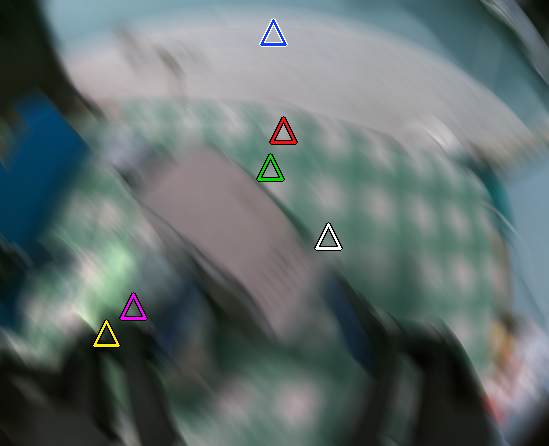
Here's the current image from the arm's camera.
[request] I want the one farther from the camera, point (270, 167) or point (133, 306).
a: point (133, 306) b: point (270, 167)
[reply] b
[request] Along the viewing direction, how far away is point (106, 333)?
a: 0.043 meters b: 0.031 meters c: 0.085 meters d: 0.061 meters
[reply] d
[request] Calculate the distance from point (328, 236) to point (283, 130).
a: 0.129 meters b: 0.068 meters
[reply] a
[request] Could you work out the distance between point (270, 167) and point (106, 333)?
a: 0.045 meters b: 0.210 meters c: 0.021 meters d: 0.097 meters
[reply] b
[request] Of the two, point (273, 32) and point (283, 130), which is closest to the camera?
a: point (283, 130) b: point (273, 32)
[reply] a
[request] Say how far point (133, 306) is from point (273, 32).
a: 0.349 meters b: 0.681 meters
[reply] b
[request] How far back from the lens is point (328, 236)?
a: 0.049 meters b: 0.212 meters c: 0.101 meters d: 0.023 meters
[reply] b
